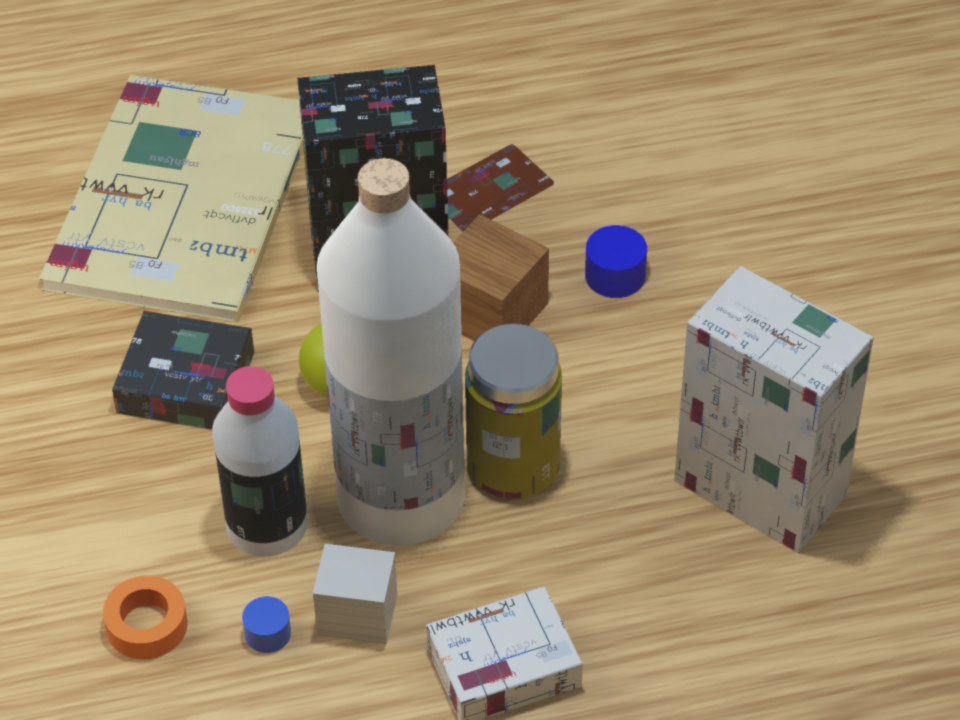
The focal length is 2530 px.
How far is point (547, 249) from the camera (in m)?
1.797
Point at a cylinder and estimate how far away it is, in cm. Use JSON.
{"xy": [615, 261], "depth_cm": 182.7}
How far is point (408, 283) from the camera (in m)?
1.521
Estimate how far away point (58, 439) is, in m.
1.766
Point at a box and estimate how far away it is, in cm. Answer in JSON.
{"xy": [770, 407], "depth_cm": 161.1}
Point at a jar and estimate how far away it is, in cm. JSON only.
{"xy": [513, 411], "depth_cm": 165.1}
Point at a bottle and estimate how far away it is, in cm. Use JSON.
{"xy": [393, 363], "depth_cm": 155.9}
